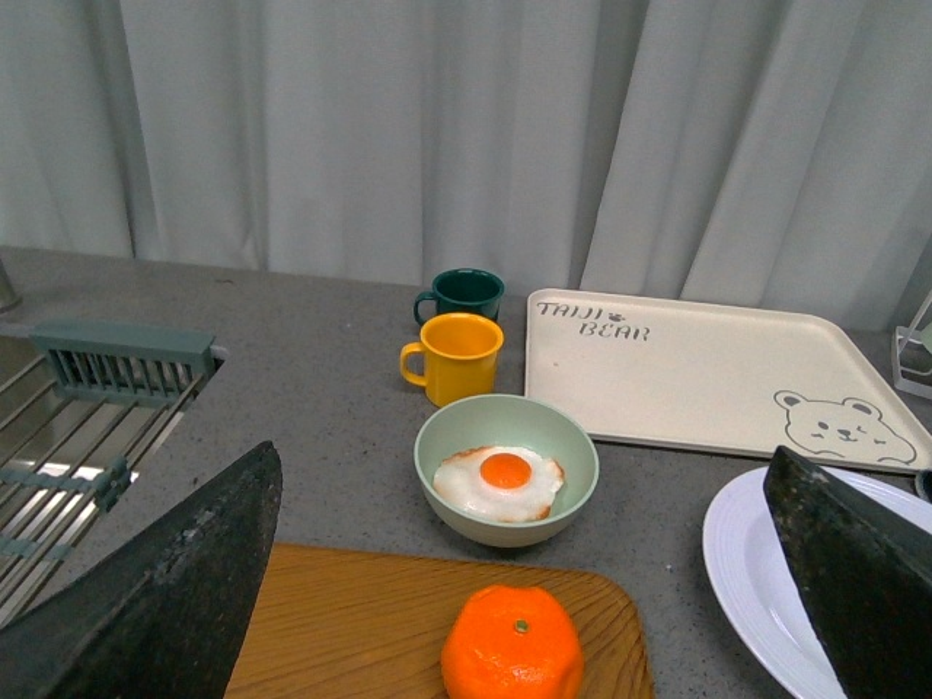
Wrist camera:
Input: which object is farther from the fingertips, the orange at <513, 641> or the white deep plate at <746, 564>? just the name please.
Output: the white deep plate
Input: Horizontal direction for moving the wooden cutting board at <347, 622> to the orange at <513, 641>? (left/right)
Output: right
Input: Considering only down and up in the image, which one brings the gripper closer to the wooden cutting board at <347, 622>?
Output: down
